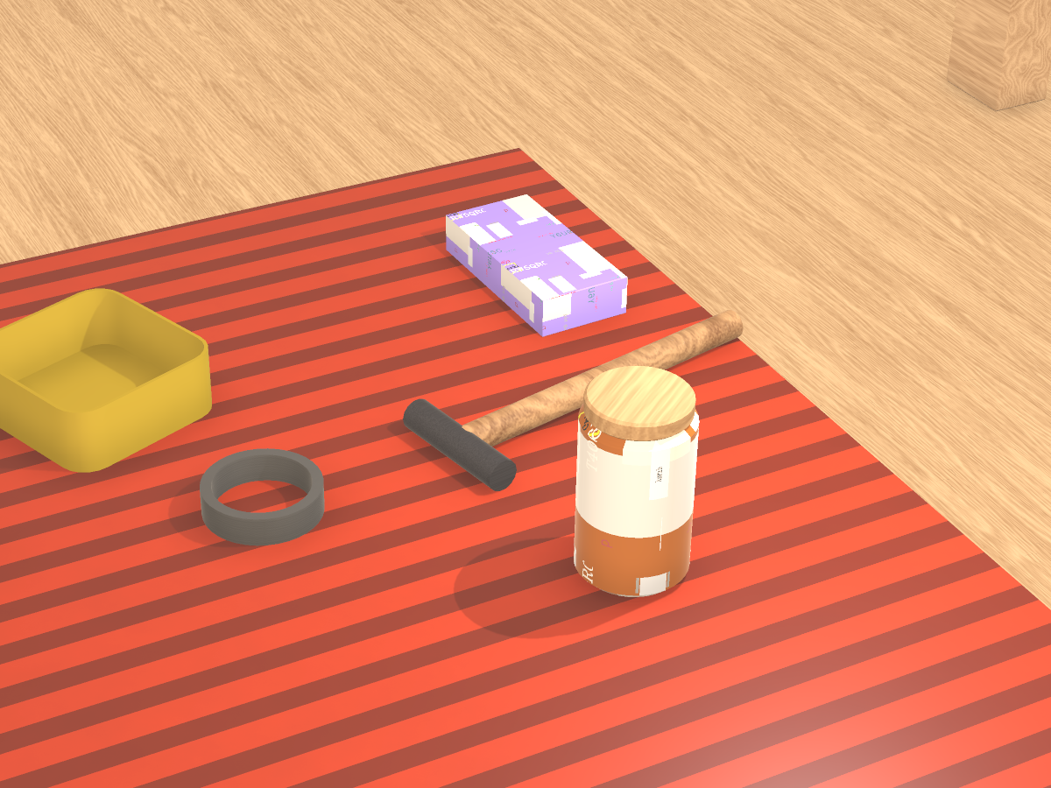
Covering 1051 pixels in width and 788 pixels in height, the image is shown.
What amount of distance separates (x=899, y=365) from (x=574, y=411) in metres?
1.778

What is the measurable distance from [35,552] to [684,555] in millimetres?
476

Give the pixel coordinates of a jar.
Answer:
(635, 481)

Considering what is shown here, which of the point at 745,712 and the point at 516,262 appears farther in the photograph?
the point at 516,262

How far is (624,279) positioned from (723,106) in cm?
241.2

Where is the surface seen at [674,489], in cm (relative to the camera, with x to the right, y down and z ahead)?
(10.4, 6.7, 157.9)

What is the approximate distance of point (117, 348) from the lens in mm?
1895

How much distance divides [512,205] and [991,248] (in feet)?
6.457

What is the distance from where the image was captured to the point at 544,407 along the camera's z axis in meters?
1.797

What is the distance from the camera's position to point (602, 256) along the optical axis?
1971mm

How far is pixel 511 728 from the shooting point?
1.505m

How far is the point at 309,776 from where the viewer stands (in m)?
1.464

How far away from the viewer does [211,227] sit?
2082mm

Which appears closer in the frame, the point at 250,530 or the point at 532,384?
the point at 250,530

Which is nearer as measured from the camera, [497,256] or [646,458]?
[646,458]

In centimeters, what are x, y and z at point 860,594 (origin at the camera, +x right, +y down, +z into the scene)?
(24.2, 14.5, 163.3)

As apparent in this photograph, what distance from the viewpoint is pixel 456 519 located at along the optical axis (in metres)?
1.703

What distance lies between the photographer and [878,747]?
1496 mm
